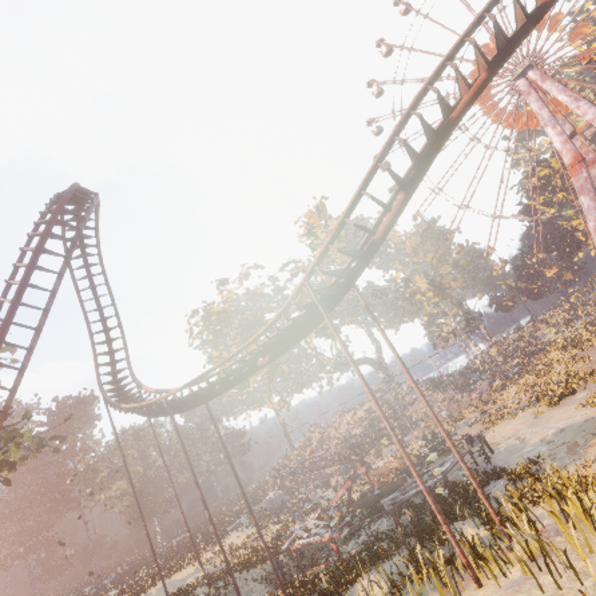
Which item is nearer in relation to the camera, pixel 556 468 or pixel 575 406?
pixel 556 468

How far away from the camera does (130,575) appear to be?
153 feet

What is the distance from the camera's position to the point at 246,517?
1776 inches

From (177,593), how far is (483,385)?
44.8 m

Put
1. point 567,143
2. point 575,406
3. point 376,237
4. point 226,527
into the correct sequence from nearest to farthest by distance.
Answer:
1. point 376,237
2. point 575,406
3. point 226,527
4. point 567,143

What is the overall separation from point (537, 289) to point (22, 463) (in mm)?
69184

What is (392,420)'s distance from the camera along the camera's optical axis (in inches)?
973

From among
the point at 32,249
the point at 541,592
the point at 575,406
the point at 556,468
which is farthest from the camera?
the point at 575,406

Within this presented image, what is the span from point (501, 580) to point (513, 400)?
29.6m

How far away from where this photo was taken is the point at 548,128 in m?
46.2

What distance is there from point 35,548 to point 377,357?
227 ft

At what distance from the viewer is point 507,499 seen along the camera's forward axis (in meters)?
16.5

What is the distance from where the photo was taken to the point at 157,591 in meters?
31.5

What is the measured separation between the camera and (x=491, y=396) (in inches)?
1725

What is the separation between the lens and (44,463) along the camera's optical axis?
219ft

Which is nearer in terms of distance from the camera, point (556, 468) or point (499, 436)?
point (556, 468)

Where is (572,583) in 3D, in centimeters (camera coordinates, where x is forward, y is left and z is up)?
(983, -545, -566)

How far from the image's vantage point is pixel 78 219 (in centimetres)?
2663

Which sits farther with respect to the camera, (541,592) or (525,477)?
(525,477)

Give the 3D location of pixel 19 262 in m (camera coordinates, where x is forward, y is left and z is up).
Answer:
(19.21, 13.36, 1.74)

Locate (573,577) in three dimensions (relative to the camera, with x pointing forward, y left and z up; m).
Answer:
(9.99, -5.57, -5.64)

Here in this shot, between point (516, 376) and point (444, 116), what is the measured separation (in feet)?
144

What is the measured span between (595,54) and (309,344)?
4300 cm
